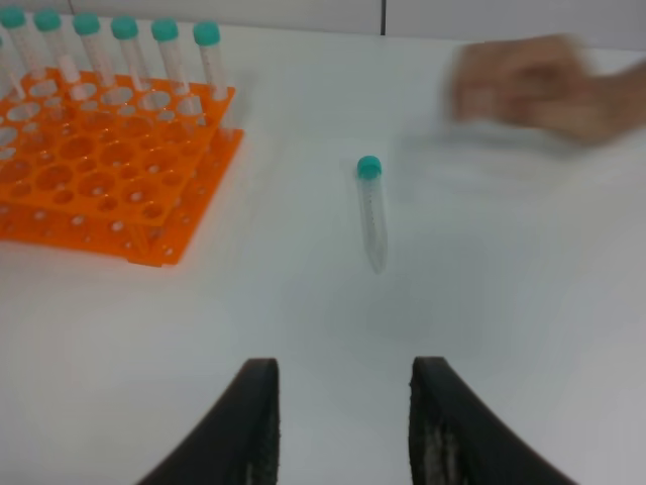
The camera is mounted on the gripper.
Would you be wrong to say the rack @ [102, 172] is in neither the centre nor the left of the picture? Answer: yes
From the camera's own point of view, is the rack @ [102, 172] toward its left or right? Answer: left
